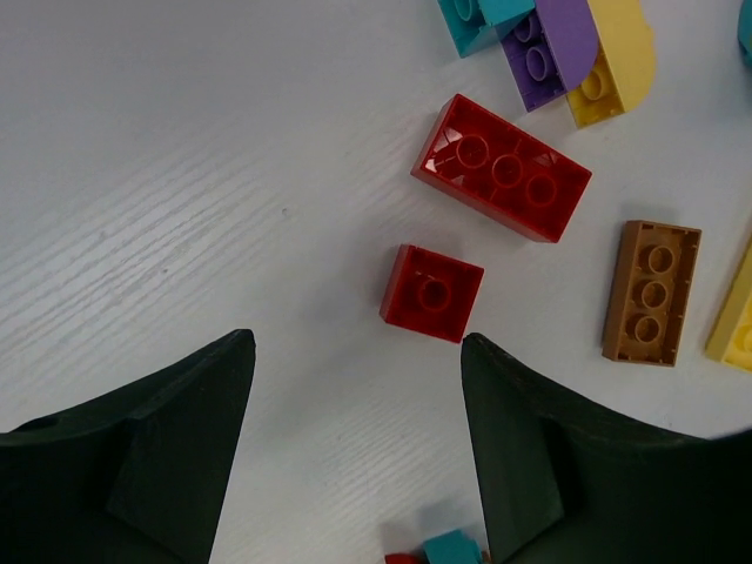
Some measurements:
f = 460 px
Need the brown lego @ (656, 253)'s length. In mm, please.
63 millimeters
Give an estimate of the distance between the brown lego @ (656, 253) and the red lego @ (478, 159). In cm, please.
9.8 centimeters
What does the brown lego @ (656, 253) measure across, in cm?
3.3 centimeters
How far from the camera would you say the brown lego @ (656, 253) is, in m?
0.204 meters
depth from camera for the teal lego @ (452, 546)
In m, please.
0.209 meters
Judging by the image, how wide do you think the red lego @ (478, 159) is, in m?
0.033 meters
